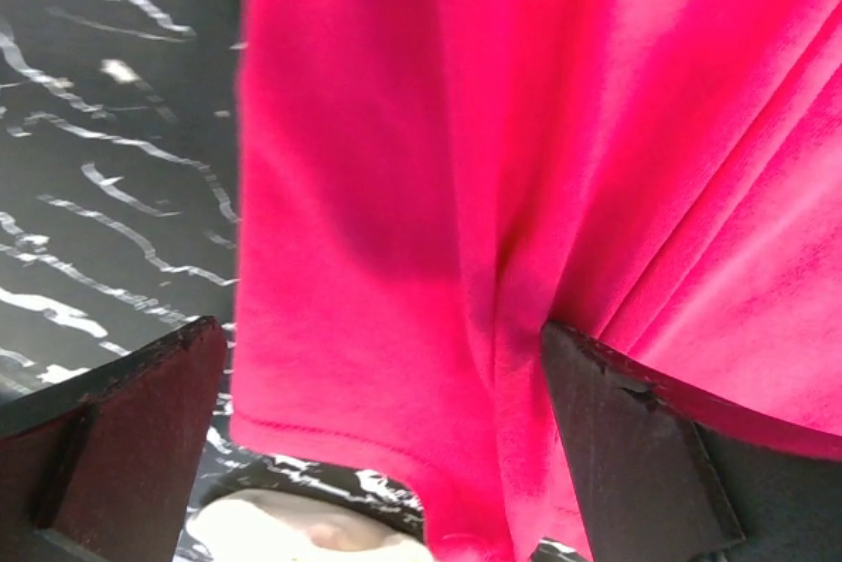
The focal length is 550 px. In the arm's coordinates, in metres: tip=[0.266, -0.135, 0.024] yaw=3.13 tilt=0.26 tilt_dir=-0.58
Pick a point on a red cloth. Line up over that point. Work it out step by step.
Red cloth: pixel (517, 122)
Going straight down, the gripper lands at: (392, 308)
Gap right in the picture ≈ 0.025 m
Gap up in the picture ≈ 0.060 m
Picture right, in the arm's axes = (cos(yaw), sin(yaw)) = (cos(3.13), sin(3.13)) = (-1.000, 0.012)
Picture up, in the arm's axes = (-sin(yaw), cos(yaw)) = (-0.012, -1.000)
Move = gap right · picture right + gap up · picture up = 0.025 · (-1.000, 0.012) + 0.060 · (-0.012, -1.000) = (-0.026, -0.060) m
Target = tip + move = (0.266, -0.135) + (-0.026, -0.060) = (0.240, -0.195) m
Length of the move = √((-0.026)² + (-0.060)²) = 0.065 m
Already lined up (within 0.02 m)? 0.065 ≥ 0.02, so no
